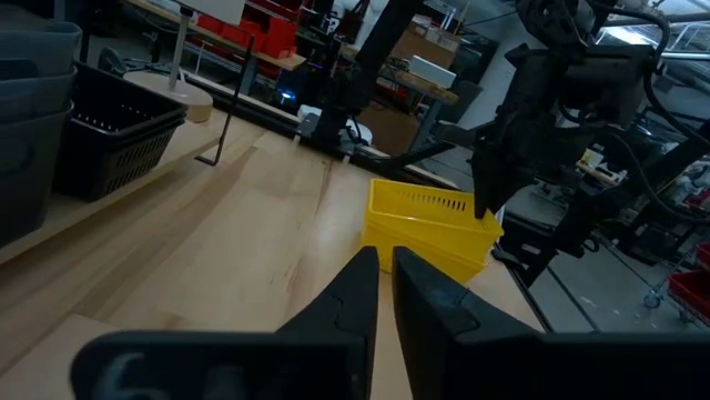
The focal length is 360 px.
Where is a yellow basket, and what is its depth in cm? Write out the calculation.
Pixel: (442, 231)
Edge pixels: (365, 222), (493, 242)
Span in the image = √((493 − 365)² + (242 − 222)²) = 130 px
Physical span ≈ 14.9 cm
Depth = focal length × physical span ÷ span in the image = 360 × 14.9 ÷ 130 = 41.3 cm
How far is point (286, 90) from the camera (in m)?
3.19
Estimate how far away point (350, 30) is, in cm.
262.8
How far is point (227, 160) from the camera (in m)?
0.55
